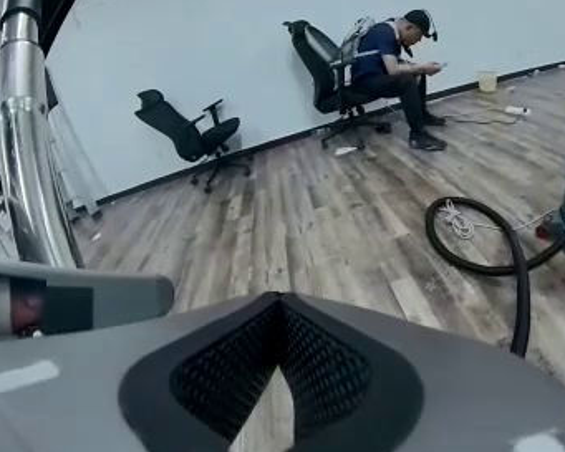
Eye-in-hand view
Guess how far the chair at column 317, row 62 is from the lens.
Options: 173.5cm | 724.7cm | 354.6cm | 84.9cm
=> 173.5cm
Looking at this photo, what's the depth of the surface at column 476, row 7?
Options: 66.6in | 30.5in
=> 66.6in
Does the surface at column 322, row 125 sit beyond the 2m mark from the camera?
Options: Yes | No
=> Yes
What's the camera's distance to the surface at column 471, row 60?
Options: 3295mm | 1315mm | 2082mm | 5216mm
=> 2082mm
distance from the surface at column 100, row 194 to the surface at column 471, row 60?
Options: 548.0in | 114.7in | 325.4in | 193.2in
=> 193.2in
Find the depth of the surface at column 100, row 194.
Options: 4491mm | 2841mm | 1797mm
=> 2841mm
